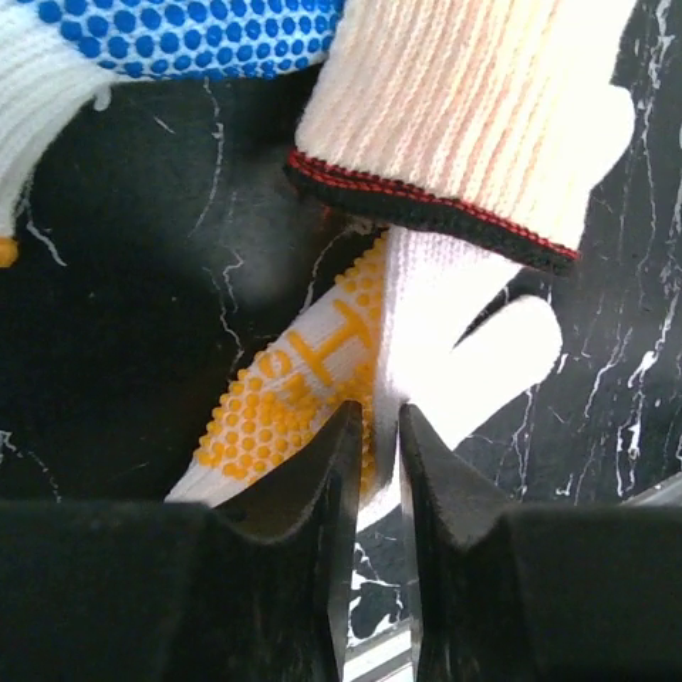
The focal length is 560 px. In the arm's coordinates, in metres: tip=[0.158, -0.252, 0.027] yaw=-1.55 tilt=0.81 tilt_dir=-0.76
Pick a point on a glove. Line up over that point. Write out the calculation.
Glove: pixel (20, 63)
Spot straight below the gripper: (378, 415)
Gap right in the picture: about -0.067 m
Gap up in the picture: about 0.080 m
Picture right, in the arm's axes = (cos(yaw), sin(yaw)) = (cos(-1.55), sin(-1.55)) = (0.021, -1.000)
Picture up, in the arm's axes = (-sin(yaw), cos(yaw)) = (1.000, 0.021)
Move = gap right * picture right + gap up * picture up = -0.067 * (0.021, -1.000) + 0.080 * (1.000, 0.021) = (0.079, 0.069) m
Target = tip + move = (0.158, -0.252) + (0.079, 0.069) = (0.237, -0.183) m
Distance to move = sqrt(0.079^2 + 0.069^2) = 0.105 m
Lined up before the move (within 0.02 m)? 0.105 >= 0.02, so no
